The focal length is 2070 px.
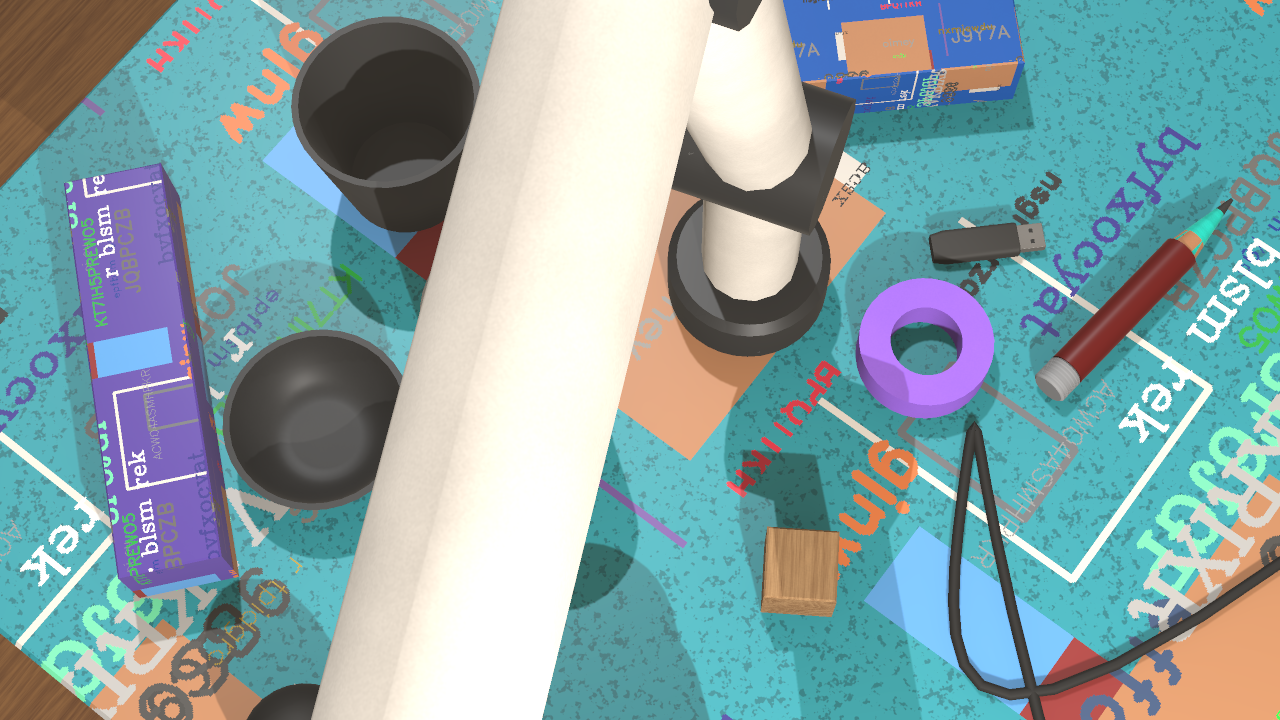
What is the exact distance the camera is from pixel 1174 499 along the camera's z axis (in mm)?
912

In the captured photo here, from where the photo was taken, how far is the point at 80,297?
35.84 inches

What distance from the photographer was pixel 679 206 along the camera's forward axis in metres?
0.96

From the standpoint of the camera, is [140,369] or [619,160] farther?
[140,369]

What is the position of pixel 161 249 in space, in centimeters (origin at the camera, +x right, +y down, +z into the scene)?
(-21.2, -4.9, 91.7)

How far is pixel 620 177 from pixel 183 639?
56.0 cm

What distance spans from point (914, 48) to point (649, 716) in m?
0.32

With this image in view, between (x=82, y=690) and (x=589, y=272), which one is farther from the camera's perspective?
(x=82, y=690)

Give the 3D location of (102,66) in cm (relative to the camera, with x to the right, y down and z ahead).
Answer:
(-45.9, -25.1, 176.7)

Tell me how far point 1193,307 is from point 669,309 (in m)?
0.24

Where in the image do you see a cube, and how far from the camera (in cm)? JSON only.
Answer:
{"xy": [800, 571], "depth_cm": 87.3}

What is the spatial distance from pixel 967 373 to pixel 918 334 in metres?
0.04

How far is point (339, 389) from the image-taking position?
93.0 cm

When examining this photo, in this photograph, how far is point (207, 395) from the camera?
3.033 ft

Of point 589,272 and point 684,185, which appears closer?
point 589,272

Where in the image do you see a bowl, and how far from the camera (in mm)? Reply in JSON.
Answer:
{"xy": [311, 418], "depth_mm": 927}

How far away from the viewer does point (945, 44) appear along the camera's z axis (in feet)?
3.10

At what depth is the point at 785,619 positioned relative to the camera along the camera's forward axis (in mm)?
897

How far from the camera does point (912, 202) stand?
961 mm
